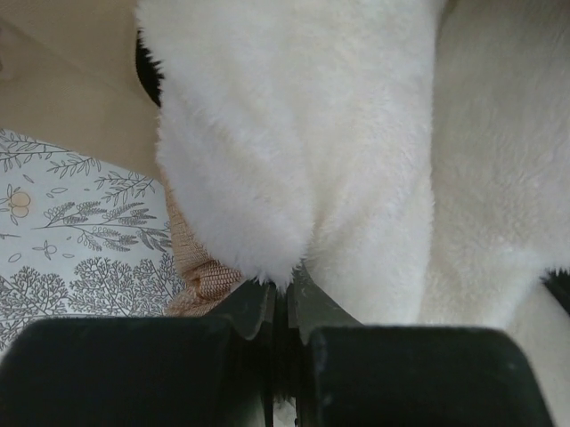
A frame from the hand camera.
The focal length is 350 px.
camera to the point at (242,351) longer than camera to the point at (165,298)?
A. No
B. Yes
A
camera to the point at (28,348) longer than camera to the point at (59,173)?
A. Yes
B. No
B
camera to the point at (469,212) longer than camera to the point at (106,271)?
A. Yes
B. No
B
Distance of the point at (524,255) from the lens?
A. 14.8 centimeters
B. 41.7 centimeters
C. 24.9 centimeters
D. 8.9 centimeters
A
The point at (106,271) is how far from the point at (469,212)?
A. 46.9 centimeters
B. 11.4 centimeters
C. 23.1 centimeters
D. 5.6 centimeters
C
need distance the point at (242,351) to the point at (59,173)
A. 24.1 centimeters
B. 48.2 centimeters
A
